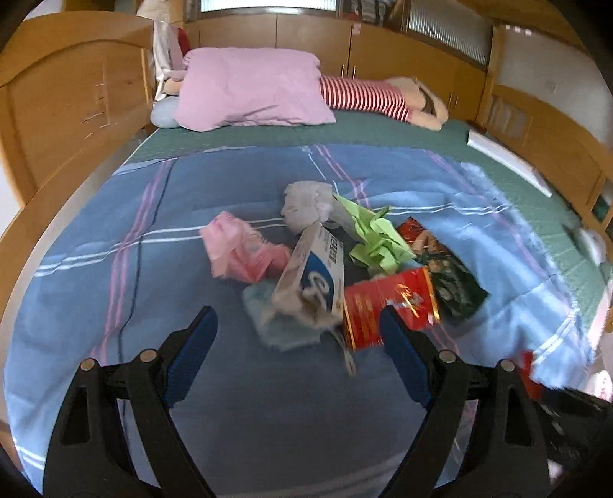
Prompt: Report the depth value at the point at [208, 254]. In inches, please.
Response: 9.7 inches.

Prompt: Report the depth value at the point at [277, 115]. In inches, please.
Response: 23.3 inches.

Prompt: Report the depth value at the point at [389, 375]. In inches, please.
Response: 7.0 inches.

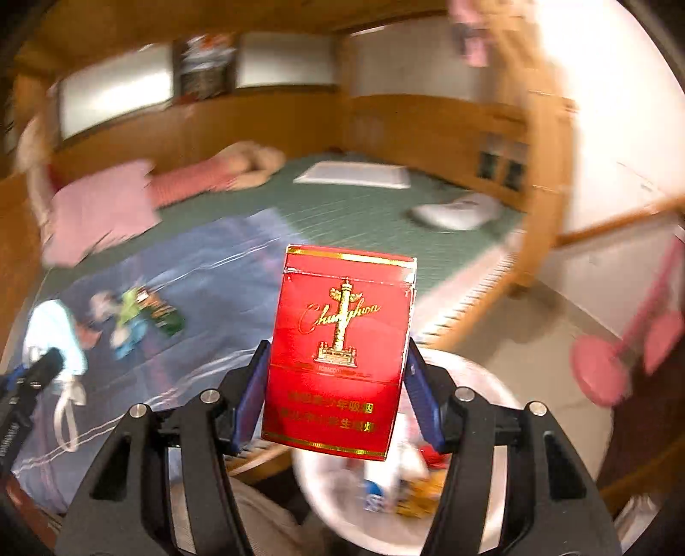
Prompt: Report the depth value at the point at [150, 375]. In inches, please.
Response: 13.2 inches.

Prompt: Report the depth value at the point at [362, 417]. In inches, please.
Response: 3.7 inches.

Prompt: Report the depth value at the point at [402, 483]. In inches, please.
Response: 11.6 inches.

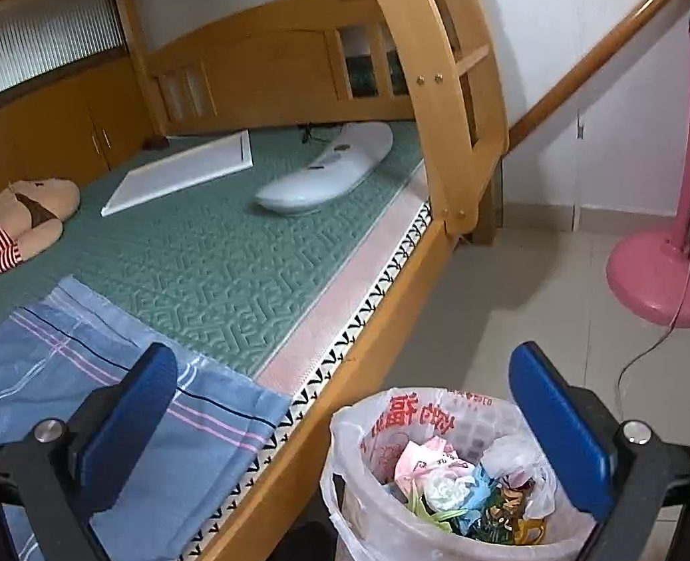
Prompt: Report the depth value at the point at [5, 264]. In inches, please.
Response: 35.7 inches.

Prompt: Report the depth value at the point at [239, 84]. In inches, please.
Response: 52.4 inches.

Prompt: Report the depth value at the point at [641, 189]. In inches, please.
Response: 38.2 inches.

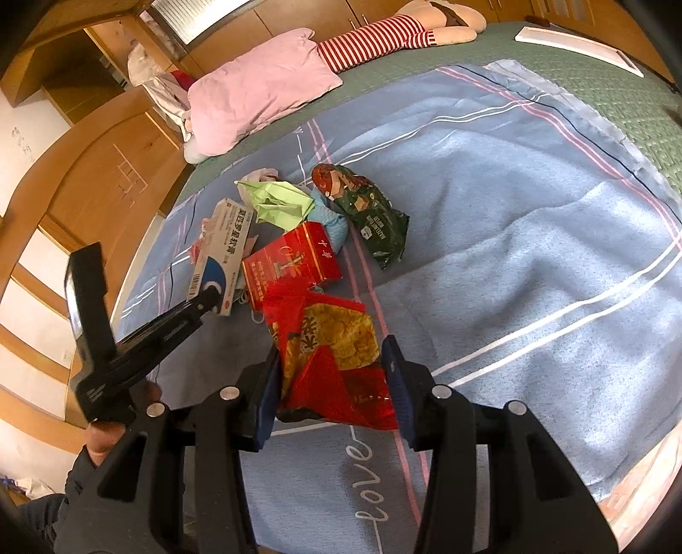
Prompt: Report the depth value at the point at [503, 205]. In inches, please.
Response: 7.9 inches.

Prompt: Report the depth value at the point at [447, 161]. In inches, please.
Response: 10.2 inches.

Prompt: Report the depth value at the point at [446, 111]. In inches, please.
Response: 12.4 inches.

